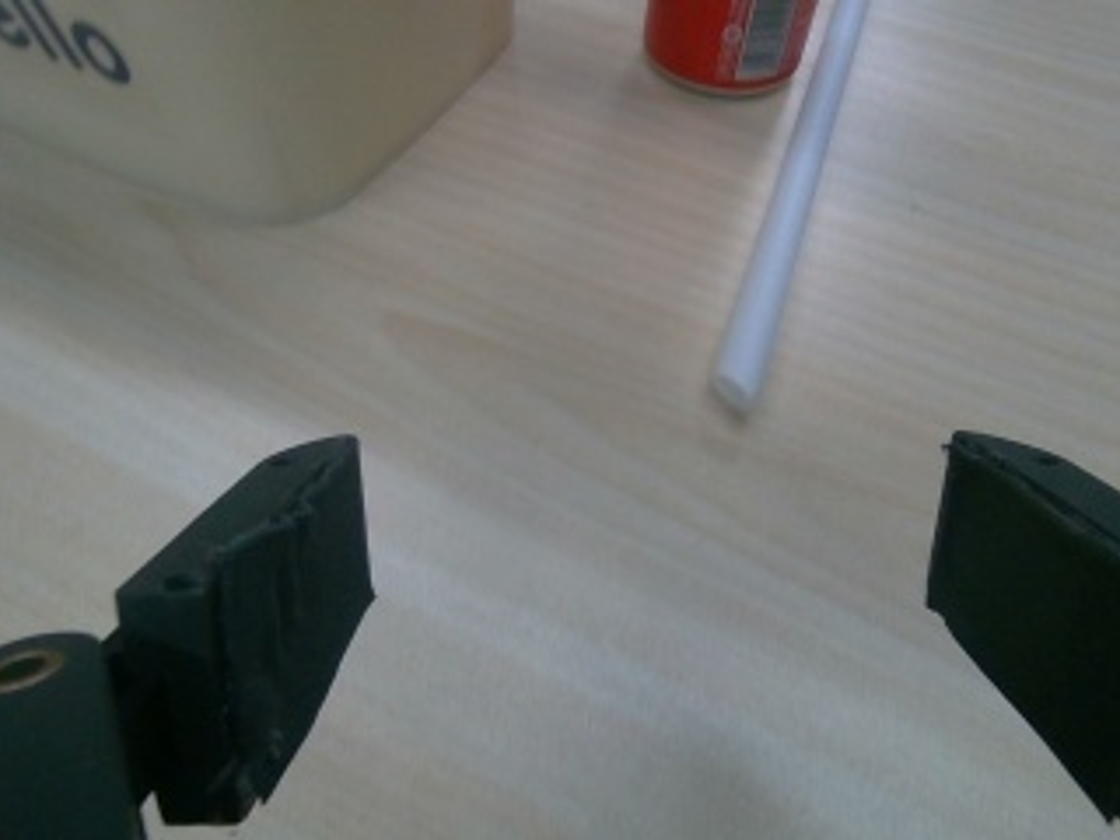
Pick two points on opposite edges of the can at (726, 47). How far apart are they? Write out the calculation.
Physical span ≈ 5.2 cm
Opposite edges: (645, 47), (803, 47)
Apparent span = 803 − 645 = 158 px
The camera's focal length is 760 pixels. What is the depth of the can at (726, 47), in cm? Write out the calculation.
Distance from the camera = focal length × physical span / apparent span = 760 × 5.2 / 158 = 25.0 cm
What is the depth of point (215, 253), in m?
0.208
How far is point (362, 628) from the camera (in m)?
0.154
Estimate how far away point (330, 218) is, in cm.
21.8
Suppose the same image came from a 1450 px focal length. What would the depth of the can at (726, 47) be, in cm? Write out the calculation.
Distance from the camera = focal length × physical span / apparent span = 1450 × 5.2 / 158 = 47.7 cm
